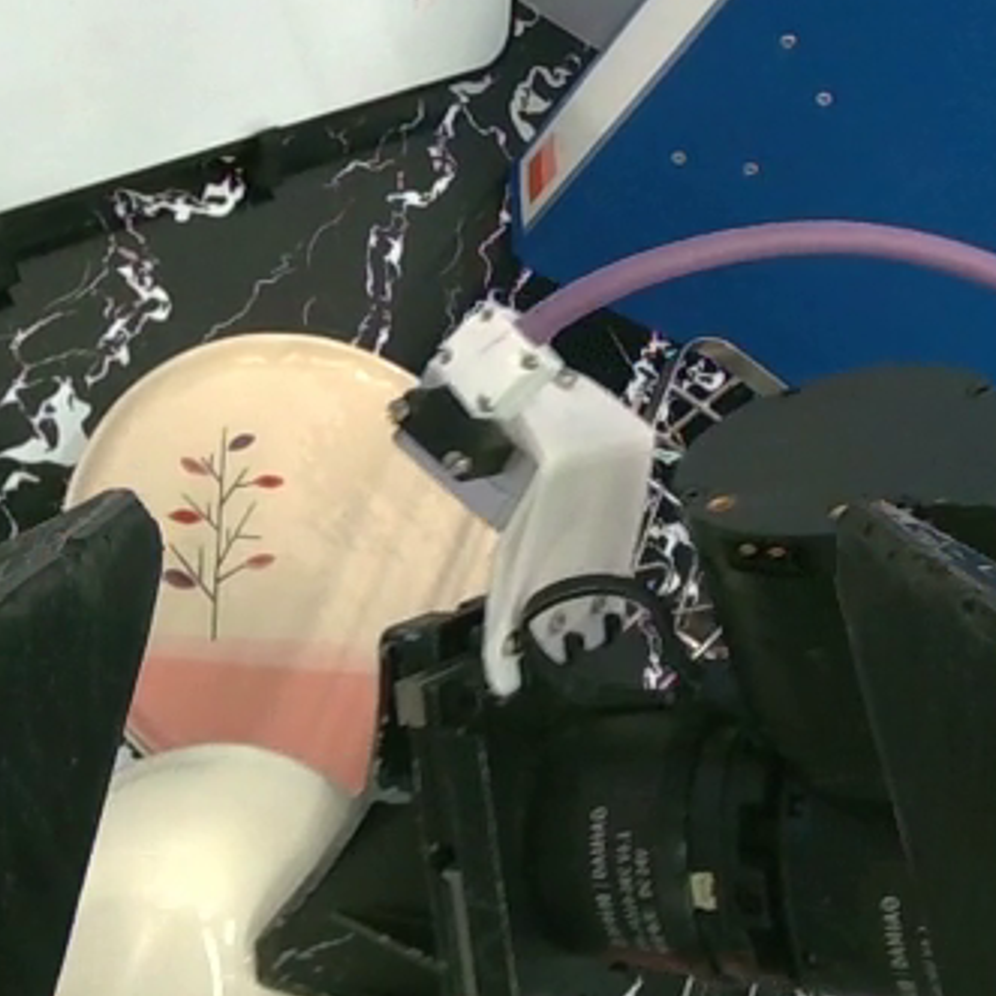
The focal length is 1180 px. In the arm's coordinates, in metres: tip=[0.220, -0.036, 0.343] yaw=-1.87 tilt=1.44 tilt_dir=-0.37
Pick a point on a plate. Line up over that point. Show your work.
Plate: pixel (308, 537)
Where the gripper would land: (176, 799)
Offset right in the picture ~ 0.068 m
Offset up in the picture ~ 0.141 m
Picture right, in the arm's axes = (cos(yaw), sin(yaw)) = (cos(-1.87), sin(-1.87)) = (-0.295, -0.956)
Picture up, in the arm's axes = (-sin(yaw), cos(yaw)) = (0.956, -0.295)
Move = offset right * picture right + offset up * picture up = 0.068 * (-0.295, -0.956) + 0.141 * (0.956, -0.295) = (0.115, -0.107) m
New position = tip + move = (0.220, -0.036) + (0.115, -0.107) = (0.335, -0.143) m
Length of the move = sqrt(0.115**2 + (-0.107)**2) = 0.157 m
Lined up before the move (within 0.02 m)? 0.157 >= 0.02, so no
